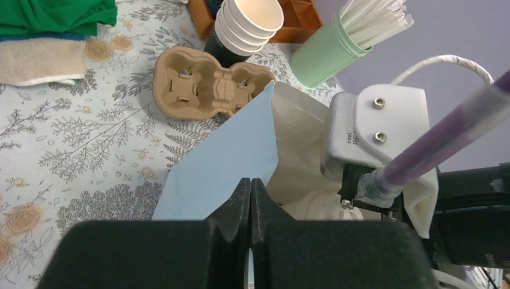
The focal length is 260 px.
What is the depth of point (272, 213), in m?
0.091
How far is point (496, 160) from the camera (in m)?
0.634
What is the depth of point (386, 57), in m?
0.676
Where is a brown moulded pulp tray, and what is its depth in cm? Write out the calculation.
Position in the image: (201, 90)
Edge pixels: (203, 119), (217, 61)
Span in the image = √((217 - 203)² + (119 - 61)²) = 60 px
Actual span ≈ 9.4 cm
Distance from the camera = focal length · actual span / span in the image = 260 · 9.4 / 60 = 40.7 cm
